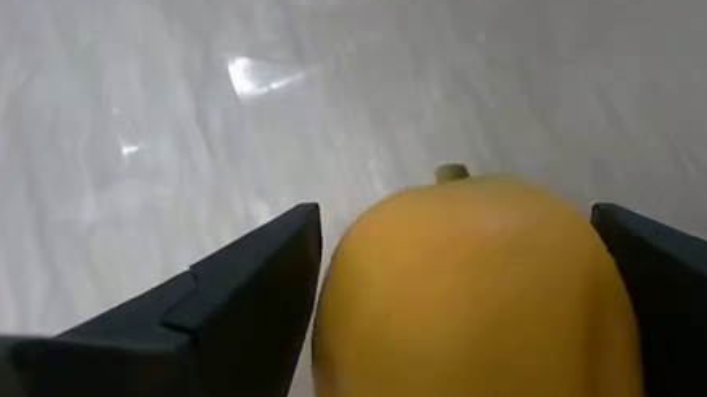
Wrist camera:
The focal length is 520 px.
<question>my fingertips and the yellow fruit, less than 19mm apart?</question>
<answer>No.</answer>
